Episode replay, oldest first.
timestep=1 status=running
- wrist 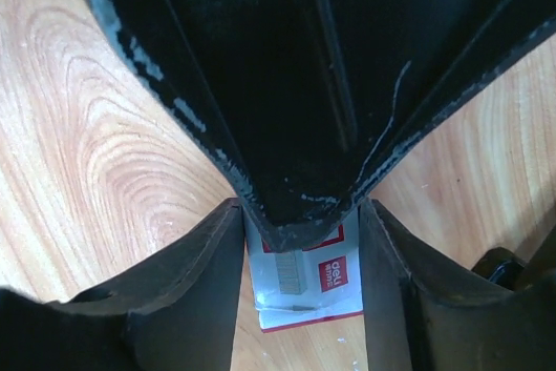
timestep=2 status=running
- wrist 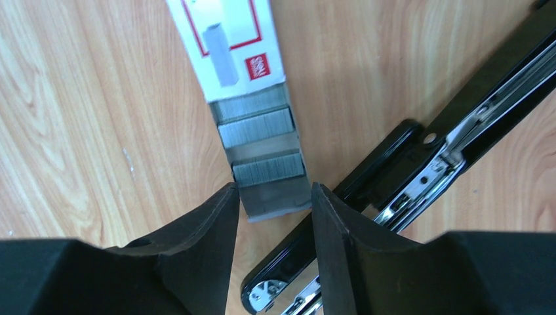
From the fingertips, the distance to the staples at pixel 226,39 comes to three inches.
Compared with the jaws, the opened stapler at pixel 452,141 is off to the right.
